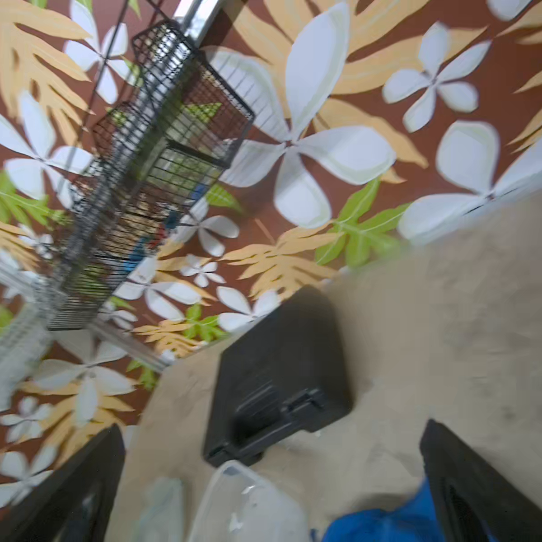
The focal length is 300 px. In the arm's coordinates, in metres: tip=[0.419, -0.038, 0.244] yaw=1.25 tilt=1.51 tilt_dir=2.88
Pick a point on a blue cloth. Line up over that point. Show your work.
Blue cloth: pixel (410, 524)
Spot straight below the gripper: below the picture
Offset right in the picture ≈ -0.052 m
Offset up in the picture ≈ 0.050 m
Picture right, in the arm's axes = (cos(yaw), sin(yaw)) = (cos(1.25), sin(1.25)) = (0.315, 0.949)
Picture up, in the arm's axes = (-sin(yaw), cos(yaw)) = (-0.949, 0.315)
Move = offset right · picture right + offset up · picture up = -0.052 · (0.315, 0.949) + 0.050 · (-0.949, 0.315) = (-0.064, -0.034) m
New position = tip + move = (0.419, -0.038) + (-0.064, -0.034) = (0.355, -0.072) m
Length of the move = √((-0.064)² + (-0.034)²) = 0.072 m
Lined up to begin with (within 0.02 m)? 0.072 ≥ 0.02, so no
